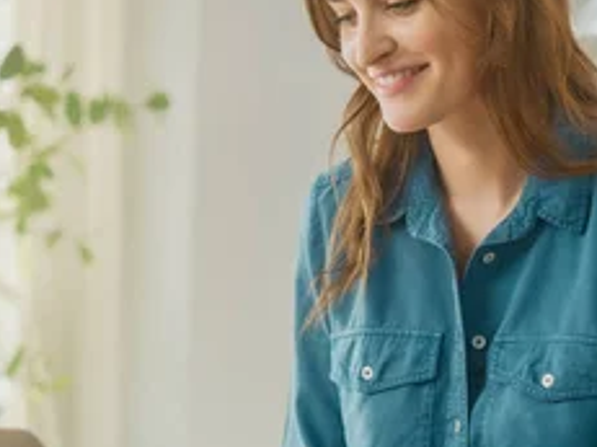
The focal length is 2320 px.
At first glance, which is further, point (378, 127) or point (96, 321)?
point (96, 321)

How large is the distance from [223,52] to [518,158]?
69.2 inches

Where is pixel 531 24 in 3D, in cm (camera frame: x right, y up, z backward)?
(20, 17, -203)

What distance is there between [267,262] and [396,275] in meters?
1.66

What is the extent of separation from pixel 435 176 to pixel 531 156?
0.13 meters

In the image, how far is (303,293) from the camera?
2.20 m

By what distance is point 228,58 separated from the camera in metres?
3.75

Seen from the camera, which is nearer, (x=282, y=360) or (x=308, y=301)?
(x=308, y=301)

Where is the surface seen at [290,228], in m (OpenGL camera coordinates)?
(-0.01, -0.01, -3.79)

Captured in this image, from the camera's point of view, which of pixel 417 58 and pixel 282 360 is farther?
pixel 282 360

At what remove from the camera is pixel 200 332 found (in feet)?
12.1

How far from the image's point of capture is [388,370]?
2.06m

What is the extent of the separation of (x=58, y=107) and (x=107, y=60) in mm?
110

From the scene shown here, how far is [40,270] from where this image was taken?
12.3ft

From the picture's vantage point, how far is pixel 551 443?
1.93 m

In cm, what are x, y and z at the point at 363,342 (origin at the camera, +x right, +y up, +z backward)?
(6, -11, -209)

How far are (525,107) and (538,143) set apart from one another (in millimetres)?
37

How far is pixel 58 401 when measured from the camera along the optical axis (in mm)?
3754

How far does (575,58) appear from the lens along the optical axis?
6.88 feet

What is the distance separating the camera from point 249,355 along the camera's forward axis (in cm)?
373

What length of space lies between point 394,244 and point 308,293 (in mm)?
121
